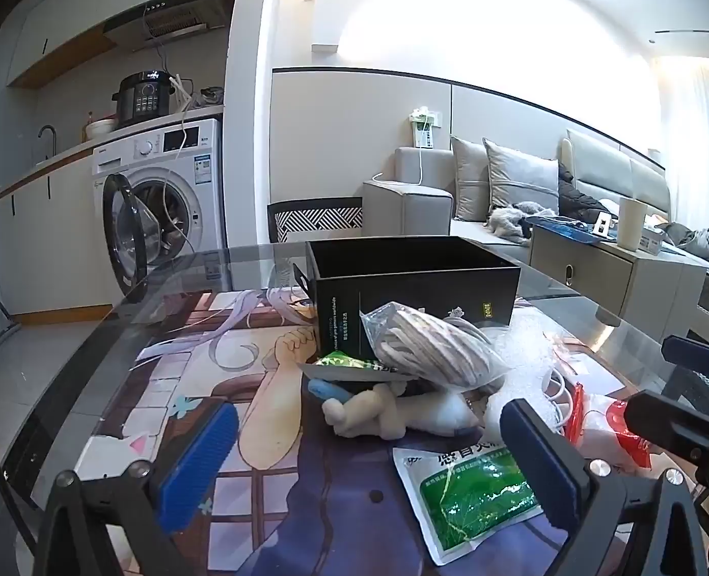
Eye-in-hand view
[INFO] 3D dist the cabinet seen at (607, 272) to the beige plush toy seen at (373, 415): 78.3 centimetres
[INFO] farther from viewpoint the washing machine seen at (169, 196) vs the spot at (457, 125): The spot at (457, 125)
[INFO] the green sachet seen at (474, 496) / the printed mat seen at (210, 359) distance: 23.0 centimetres
